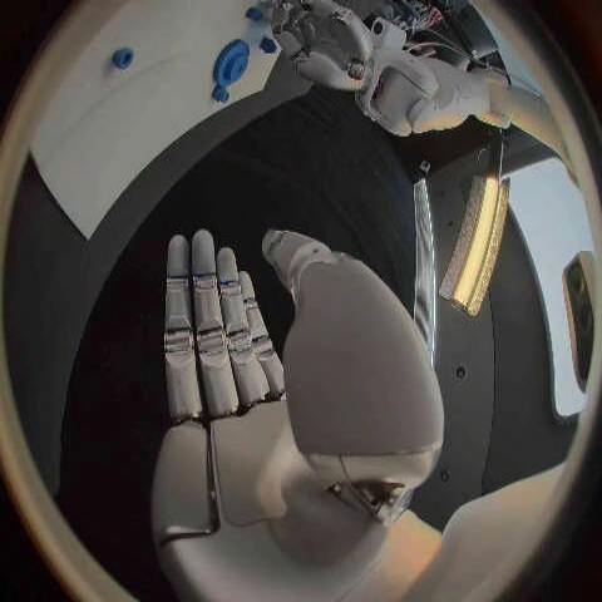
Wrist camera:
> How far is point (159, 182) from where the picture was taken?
roughly 0.204 m
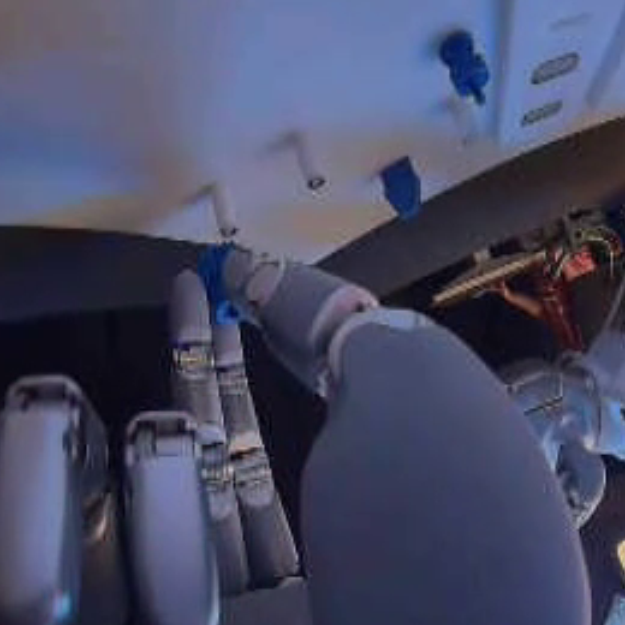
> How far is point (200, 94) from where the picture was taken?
roughly 0.095 m
